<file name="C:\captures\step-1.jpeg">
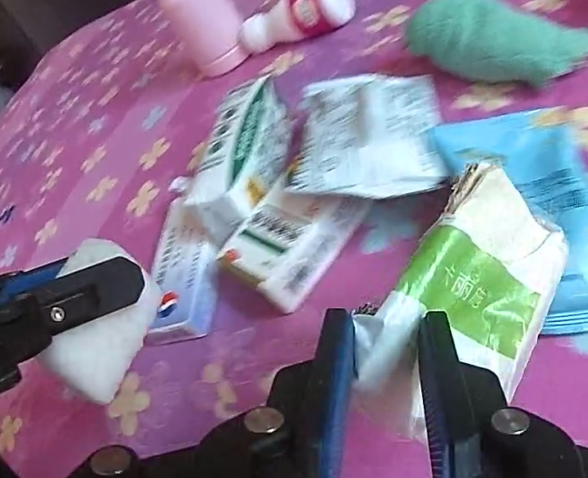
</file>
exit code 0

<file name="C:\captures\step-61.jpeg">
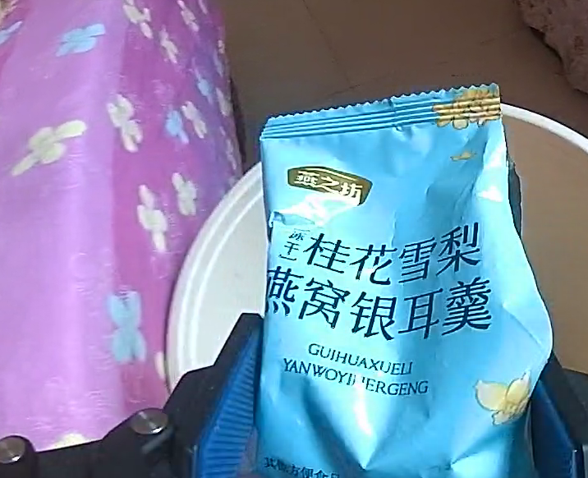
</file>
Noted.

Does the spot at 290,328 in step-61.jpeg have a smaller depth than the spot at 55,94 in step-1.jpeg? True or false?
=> true
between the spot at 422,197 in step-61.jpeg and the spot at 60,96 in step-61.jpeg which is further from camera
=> spot at 60,96 in step-61.jpeg
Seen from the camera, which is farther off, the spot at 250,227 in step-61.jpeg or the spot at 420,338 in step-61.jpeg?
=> spot at 250,227 in step-61.jpeg
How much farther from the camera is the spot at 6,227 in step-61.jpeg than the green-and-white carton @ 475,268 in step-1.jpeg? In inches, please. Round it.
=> 3
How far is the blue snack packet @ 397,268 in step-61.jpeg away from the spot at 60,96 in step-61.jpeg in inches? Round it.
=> 9
